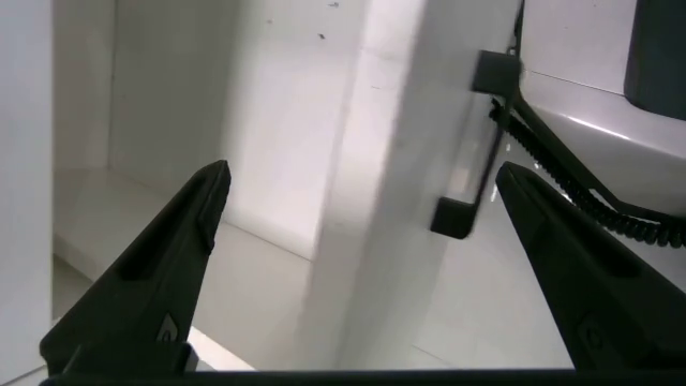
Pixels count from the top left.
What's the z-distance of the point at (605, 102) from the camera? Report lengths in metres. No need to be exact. Close to 0.33 metres.
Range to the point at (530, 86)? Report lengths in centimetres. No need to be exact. 36 centimetres or so.
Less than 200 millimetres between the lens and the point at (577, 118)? No.
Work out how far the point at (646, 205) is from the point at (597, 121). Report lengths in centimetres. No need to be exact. approx 10 centimetres
